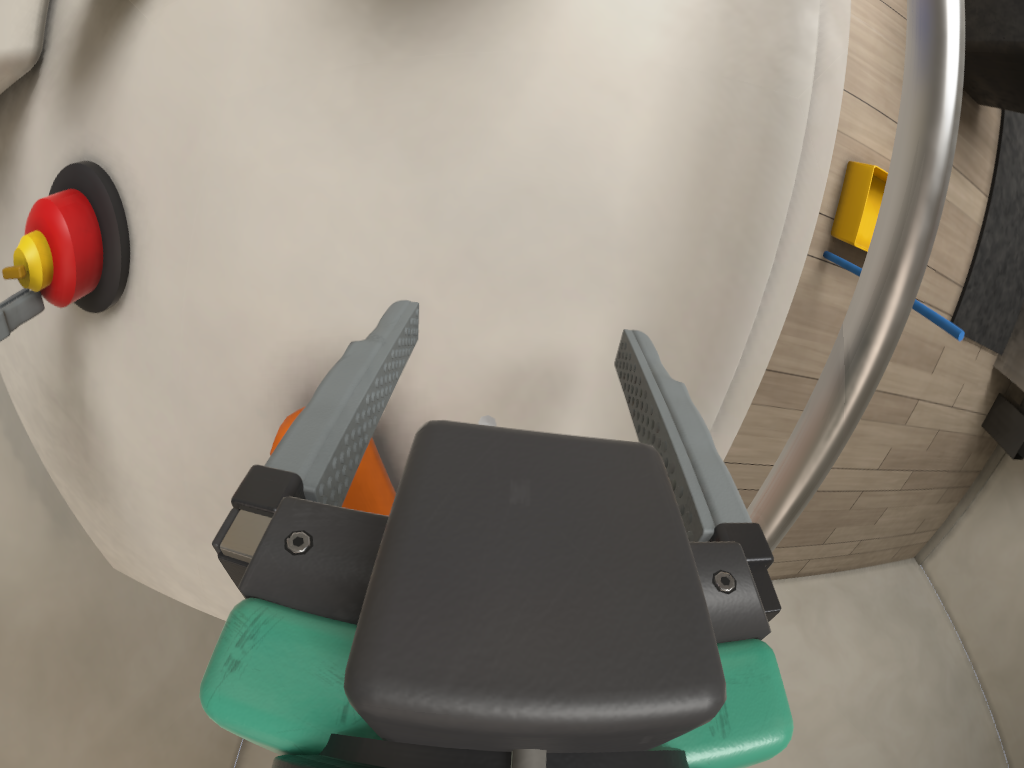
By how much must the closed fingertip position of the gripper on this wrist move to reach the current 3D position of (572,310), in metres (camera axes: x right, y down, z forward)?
(0.028, -0.017, 0.046)

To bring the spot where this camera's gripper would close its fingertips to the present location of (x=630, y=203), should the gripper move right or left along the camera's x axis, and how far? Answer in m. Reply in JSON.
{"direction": "right", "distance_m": 0.053}

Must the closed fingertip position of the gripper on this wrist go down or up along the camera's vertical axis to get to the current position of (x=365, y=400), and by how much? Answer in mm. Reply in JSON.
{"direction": "down", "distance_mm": 25}

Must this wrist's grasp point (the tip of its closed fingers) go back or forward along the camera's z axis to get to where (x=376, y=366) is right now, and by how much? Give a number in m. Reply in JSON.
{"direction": "back", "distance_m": 0.049}

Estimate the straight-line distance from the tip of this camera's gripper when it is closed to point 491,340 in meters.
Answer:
0.06

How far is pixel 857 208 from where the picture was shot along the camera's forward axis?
2.645 ft

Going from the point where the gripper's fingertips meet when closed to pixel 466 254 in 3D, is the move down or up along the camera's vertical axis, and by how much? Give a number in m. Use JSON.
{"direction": "up", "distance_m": 0.043}

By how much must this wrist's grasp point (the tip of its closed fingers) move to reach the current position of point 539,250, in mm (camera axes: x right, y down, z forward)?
(10, -44, 30)

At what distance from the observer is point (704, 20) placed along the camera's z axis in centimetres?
13.0

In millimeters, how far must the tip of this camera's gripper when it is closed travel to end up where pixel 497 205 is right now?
67

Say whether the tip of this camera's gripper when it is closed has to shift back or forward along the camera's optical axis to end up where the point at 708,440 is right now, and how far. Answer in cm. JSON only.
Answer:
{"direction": "back", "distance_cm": 6.0}

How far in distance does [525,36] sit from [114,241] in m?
0.27

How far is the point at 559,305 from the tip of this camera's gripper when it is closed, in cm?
5.3

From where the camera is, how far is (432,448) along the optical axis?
0.05m

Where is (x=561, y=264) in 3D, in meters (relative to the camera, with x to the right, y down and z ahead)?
(0.024, -0.058, 0.201)

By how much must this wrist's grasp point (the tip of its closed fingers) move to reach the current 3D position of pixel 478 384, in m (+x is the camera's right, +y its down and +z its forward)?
(-0.022, 0.021, 0.071)

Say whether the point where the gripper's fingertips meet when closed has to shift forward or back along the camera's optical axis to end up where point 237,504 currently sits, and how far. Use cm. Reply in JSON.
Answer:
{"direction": "back", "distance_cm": 10.0}

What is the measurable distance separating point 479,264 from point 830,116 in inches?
8.51

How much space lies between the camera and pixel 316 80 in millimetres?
152

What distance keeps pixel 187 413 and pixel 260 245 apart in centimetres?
16.5
